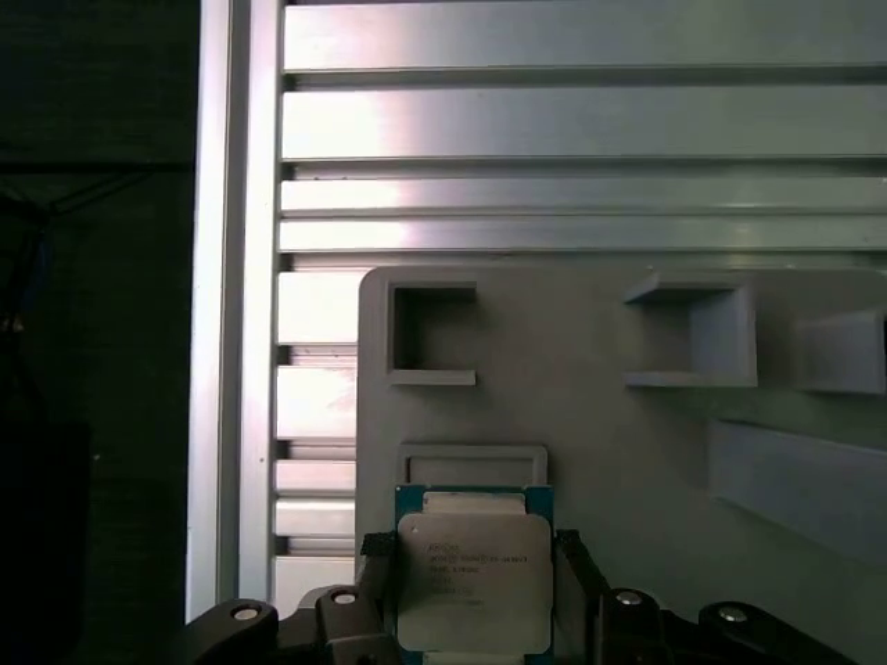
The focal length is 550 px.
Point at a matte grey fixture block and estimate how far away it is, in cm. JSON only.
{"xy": [697, 312], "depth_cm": 21.3}
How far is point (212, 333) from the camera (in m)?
0.23
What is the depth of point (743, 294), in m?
0.18
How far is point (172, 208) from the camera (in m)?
1.11
